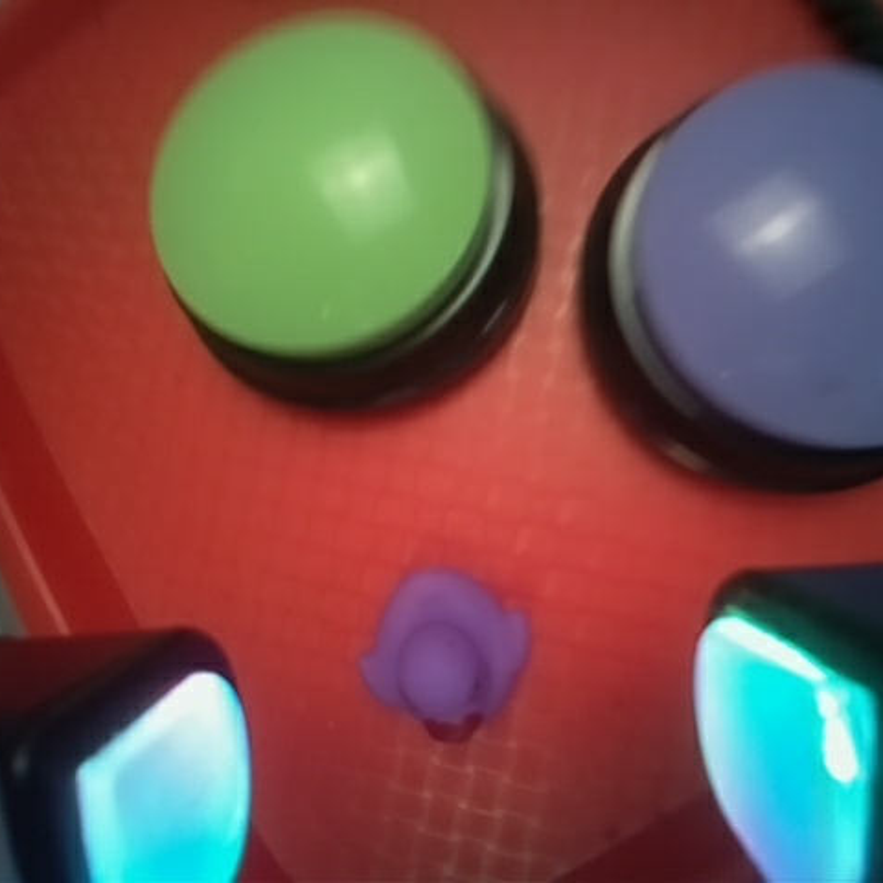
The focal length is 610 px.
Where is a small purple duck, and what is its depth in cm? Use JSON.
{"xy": [444, 657], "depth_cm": 11.7}
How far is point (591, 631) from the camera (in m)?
0.13
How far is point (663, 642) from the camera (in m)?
0.13
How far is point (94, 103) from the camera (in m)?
0.16
